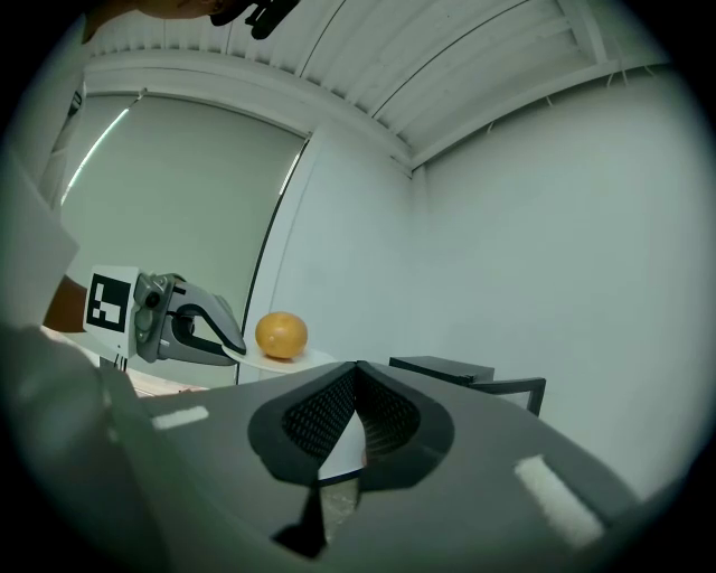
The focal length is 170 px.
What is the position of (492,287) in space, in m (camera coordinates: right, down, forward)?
(0.730, 0.018, 0.782)

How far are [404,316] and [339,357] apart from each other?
55.4 centimetres

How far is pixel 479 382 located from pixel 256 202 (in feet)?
4.64

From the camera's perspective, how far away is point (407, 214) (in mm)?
1347

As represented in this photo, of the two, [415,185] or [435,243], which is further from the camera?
[415,185]

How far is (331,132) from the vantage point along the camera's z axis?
1015 millimetres

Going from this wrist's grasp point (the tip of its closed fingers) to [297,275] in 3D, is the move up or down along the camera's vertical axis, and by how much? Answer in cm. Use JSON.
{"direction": "up", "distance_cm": 9.2}

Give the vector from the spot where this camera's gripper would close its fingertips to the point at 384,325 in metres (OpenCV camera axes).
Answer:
(0.171, 0.215, 0.965)

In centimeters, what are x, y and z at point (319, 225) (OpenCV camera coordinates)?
(-22.1, -32.6, 90.3)

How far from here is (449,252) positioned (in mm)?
1067

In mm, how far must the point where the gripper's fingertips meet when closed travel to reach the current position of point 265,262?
765

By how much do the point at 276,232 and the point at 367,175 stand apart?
2.741 feet

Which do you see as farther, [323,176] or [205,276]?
[323,176]

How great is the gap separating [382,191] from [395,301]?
84.1 centimetres

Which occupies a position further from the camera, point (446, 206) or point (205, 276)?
point (446, 206)

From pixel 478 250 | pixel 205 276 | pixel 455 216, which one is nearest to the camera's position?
pixel 205 276

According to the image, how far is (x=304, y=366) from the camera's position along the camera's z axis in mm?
184

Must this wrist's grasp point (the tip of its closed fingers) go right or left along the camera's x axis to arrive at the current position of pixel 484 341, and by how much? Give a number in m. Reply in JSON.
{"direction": "right", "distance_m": 0.675}

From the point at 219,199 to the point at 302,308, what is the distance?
0.82 meters

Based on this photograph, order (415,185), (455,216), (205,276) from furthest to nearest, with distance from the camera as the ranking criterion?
(415,185) → (455,216) → (205,276)

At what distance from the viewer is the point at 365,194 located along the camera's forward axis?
1.11 meters

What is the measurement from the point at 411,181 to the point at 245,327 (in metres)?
1.75

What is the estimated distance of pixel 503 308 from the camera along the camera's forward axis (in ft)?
2.32

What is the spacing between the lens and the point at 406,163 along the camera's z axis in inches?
55.86

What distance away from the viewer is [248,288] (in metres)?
0.84

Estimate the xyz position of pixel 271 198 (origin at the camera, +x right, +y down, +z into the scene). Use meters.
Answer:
(-0.556, -0.541, 0.939)

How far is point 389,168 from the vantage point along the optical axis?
131.3 cm
